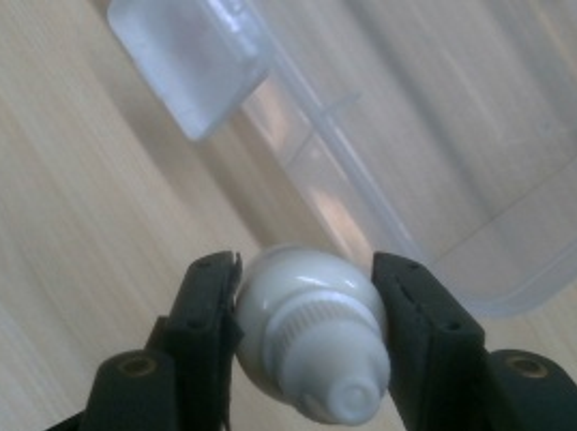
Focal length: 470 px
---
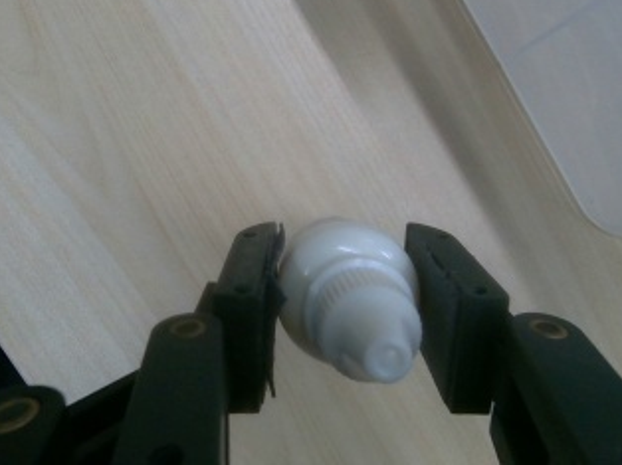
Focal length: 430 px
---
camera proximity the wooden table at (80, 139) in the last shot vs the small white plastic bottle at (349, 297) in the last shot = the small white plastic bottle
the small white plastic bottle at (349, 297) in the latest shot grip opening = 2.6cm
